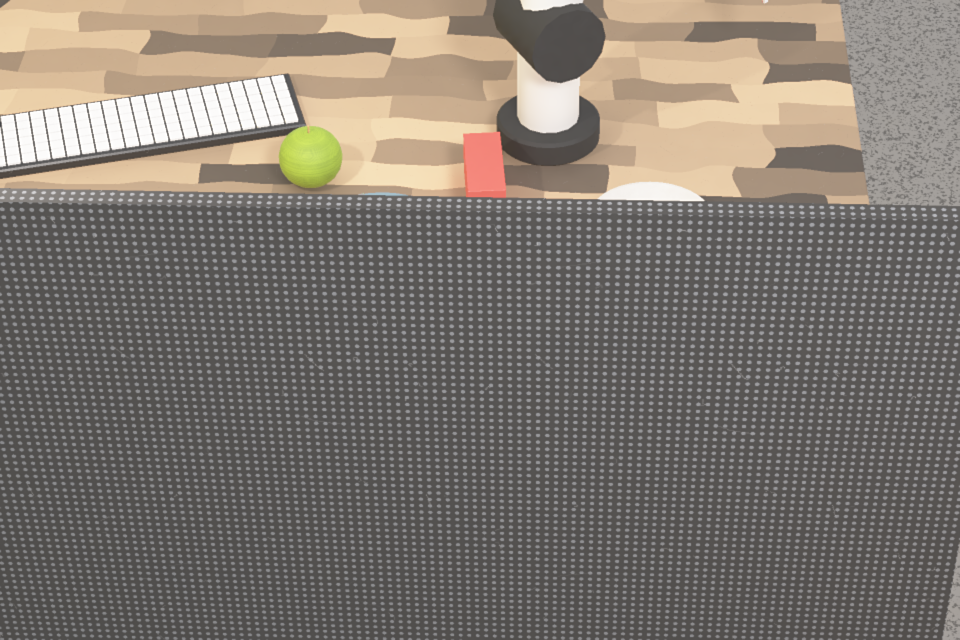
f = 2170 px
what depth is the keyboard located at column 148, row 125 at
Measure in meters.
2.84m.
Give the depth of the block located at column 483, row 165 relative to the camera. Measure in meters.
2.69m.
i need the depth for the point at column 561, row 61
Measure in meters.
2.69m.
